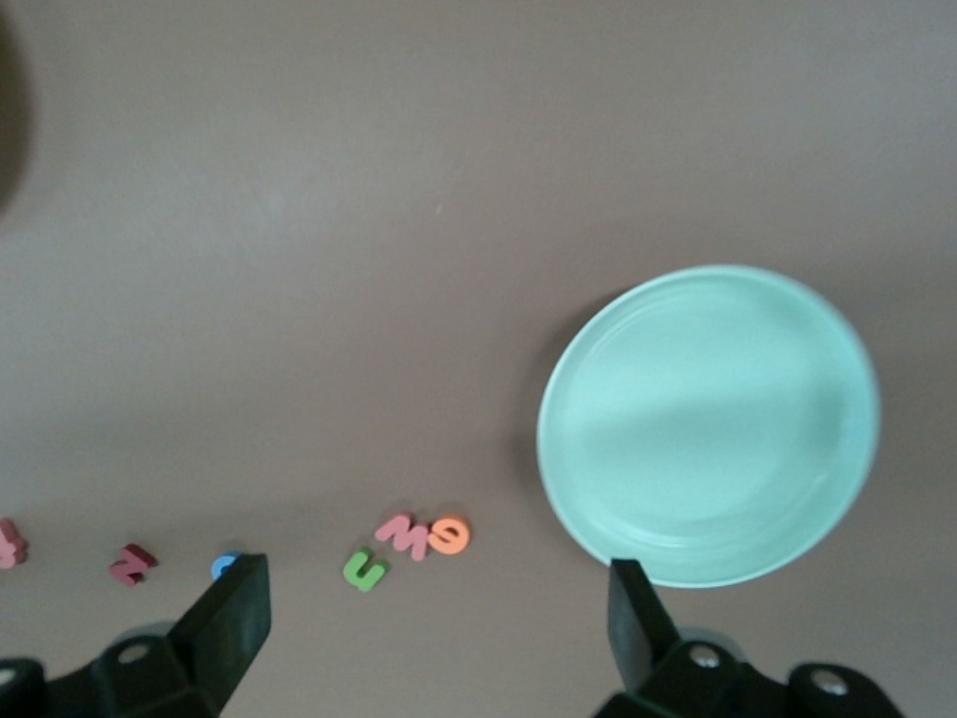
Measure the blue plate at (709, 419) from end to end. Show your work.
Actual span ≈ 20.1 cm
Edge pixels: (539, 427), (878, 427)
Apparent span = 878 - 539 = 339 px
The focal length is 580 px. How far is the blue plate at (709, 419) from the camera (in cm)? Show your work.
Depth = focal length · actual span / apparent span = 580 · 20.1 / 339 = 34.4 cm
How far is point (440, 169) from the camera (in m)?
0.338
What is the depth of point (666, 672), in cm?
10.1
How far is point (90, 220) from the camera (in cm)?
35.2
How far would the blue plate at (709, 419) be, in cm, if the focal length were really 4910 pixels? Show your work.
Depth = focal length · actual span / apparent span = 4910 · 20.1 / 339 = 291.1 cm
